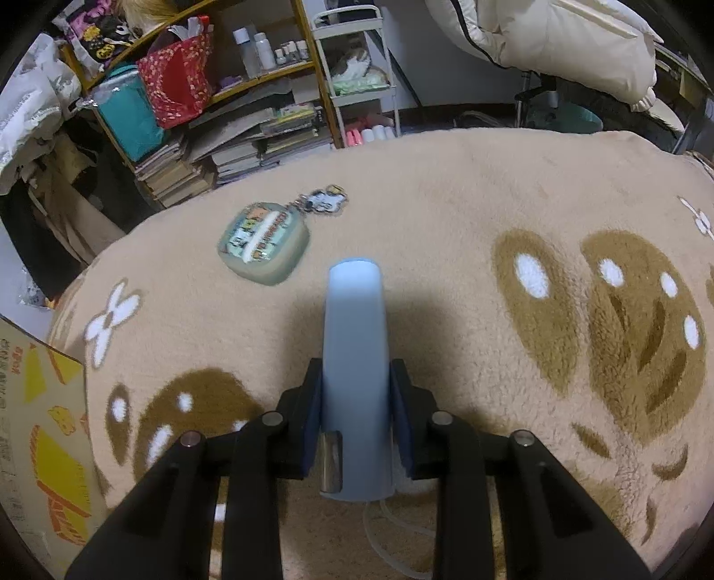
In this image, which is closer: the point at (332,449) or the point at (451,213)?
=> The point at (332,449)
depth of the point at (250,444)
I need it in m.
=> ~0.064 meters
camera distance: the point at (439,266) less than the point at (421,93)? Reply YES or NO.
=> YES
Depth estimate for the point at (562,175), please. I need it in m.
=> ~0.176 meters
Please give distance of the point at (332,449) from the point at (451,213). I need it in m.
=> ~0.156 meters
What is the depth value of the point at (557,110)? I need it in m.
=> ~0.854 meters
